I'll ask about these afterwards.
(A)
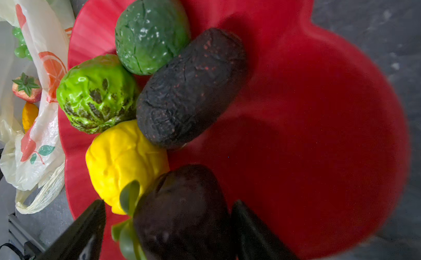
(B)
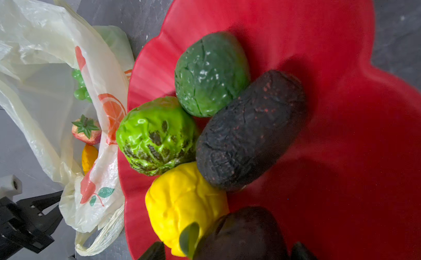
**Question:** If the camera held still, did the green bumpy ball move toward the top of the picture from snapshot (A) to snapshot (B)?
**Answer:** No.

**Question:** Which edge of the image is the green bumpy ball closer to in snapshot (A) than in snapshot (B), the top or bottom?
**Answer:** Top.

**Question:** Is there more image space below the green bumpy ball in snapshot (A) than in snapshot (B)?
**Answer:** Yes.

